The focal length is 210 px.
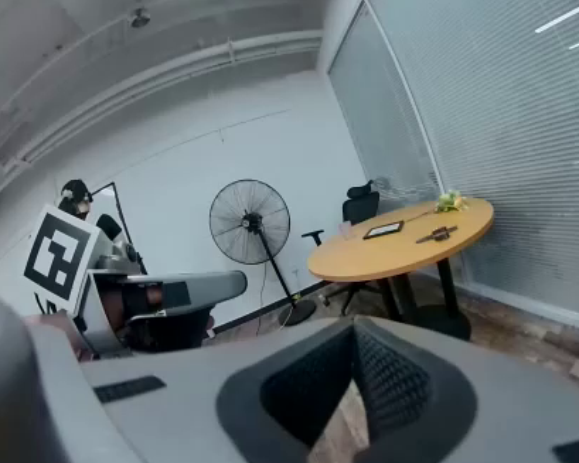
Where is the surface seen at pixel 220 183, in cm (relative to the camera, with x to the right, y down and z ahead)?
(-78.9, -52.3, 241.4)

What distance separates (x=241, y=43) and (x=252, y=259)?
2203 mm

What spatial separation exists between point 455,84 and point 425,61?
26.4 centimetres

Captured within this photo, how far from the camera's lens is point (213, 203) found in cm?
225.7

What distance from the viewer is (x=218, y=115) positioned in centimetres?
235.7

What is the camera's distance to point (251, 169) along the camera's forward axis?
2.40 metres

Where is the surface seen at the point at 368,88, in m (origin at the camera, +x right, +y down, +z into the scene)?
(0.623, -1.242, 1.516)

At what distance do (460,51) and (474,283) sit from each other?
1493 millimetres

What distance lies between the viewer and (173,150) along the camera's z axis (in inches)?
93.99

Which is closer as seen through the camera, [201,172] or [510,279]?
[510,279]

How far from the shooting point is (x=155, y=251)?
2464mm

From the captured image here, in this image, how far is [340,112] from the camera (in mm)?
2223

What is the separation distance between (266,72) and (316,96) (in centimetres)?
70.6

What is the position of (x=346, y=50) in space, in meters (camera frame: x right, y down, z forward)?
(0.430, -1.706, 1.564)

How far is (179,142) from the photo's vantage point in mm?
2380

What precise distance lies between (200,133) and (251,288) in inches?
72.69

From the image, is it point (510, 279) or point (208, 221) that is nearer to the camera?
point (510, 279)

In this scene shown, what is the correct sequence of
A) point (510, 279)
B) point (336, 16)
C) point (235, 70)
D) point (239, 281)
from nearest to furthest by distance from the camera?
point (239, 281) < point (510, 279) < point (336, 16) < point (235, 70)

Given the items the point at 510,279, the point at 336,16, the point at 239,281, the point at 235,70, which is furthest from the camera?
the point at 235,70

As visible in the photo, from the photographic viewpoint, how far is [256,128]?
7.744 feet

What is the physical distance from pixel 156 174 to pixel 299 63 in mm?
2192

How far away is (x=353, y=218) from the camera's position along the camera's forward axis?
2.14m
